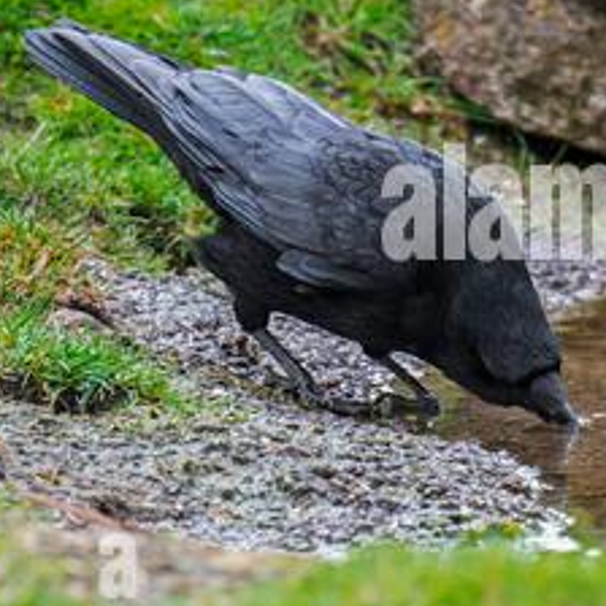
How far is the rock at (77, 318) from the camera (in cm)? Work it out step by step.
Edges: (50, 314), (112, 328)
True span: about 19.7 cm
Apparent span = sqrt((112 - 50)^2 + (328 - 314)^2) = 64 px
Focal length: about 2420 px
Depth = focal length * true span / apparent span = 2420 * 19.7 / 64 = 744.9 cm
